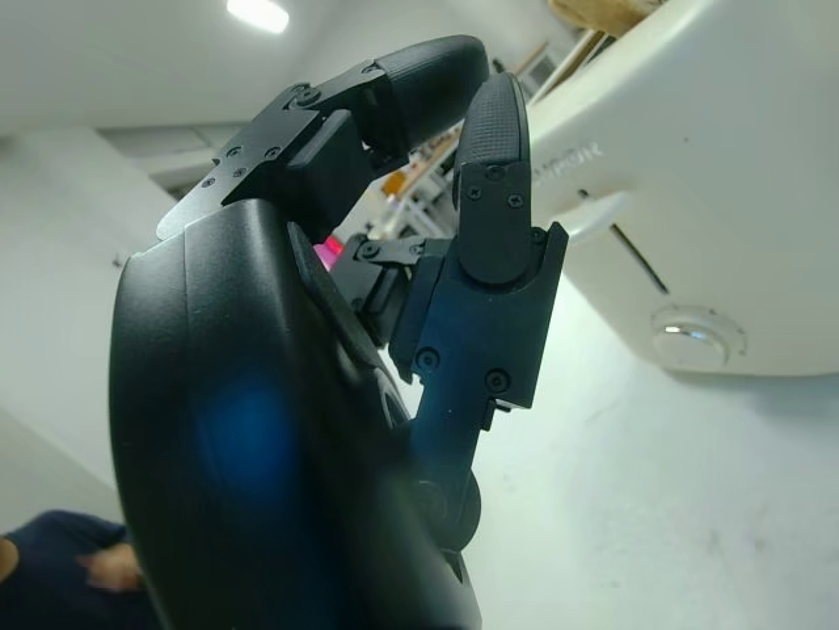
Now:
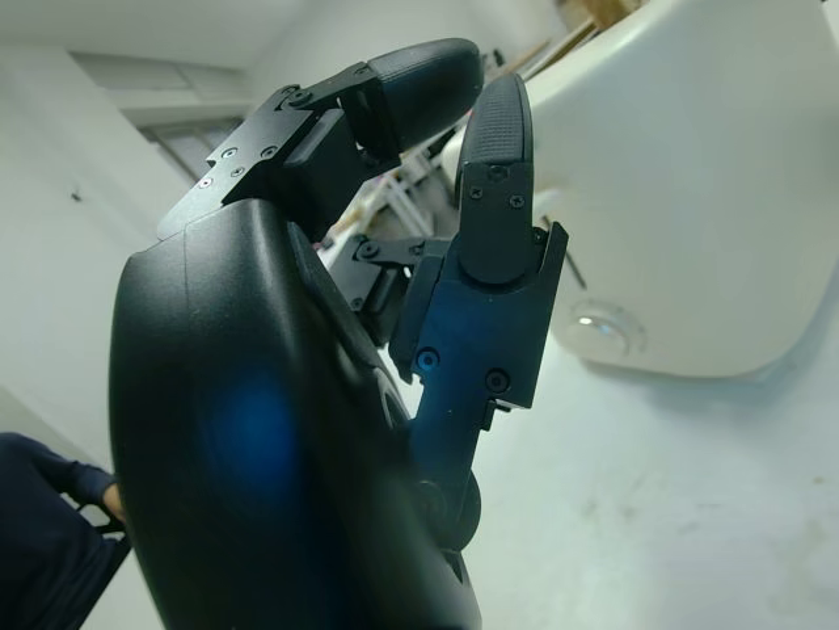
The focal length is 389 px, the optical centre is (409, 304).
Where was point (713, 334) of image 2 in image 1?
[826, 327]
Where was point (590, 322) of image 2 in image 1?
[678, 330]
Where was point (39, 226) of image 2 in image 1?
[88, 295]
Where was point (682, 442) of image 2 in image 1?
[806, 454]
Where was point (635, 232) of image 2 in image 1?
[723, 227]
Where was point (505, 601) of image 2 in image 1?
out of view
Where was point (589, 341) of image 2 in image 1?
[680, 351]
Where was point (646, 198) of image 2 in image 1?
[734, 188]
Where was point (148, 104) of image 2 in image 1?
[173, 167]
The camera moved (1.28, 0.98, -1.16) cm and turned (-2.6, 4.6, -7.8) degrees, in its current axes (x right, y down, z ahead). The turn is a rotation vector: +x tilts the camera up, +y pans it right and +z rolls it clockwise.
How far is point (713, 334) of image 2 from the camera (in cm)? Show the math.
Match in image 1: (826, 327)
Lens distortion: too large to triangulate
Depth ≈ 17.1 cm
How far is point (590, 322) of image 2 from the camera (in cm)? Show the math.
Match in image 1: (678, 330)
Lens distortion: small
Without the rotation = (678, 330) rotated by (2.6, -4.6, 7.8) degrees = (629, 344)
Disparity in x = 629 - 590 = 39 px
Pixels from centre = 629 - 409 = 220 px
Depth = (focal length × move right - pixels from centre × move ahead) / disparity = (389 × 1.28 - 220 × (-1.16)) / 39 = (497.92 - (-255.2)) / 39 = 753.12 / 39 = 19.3 cm
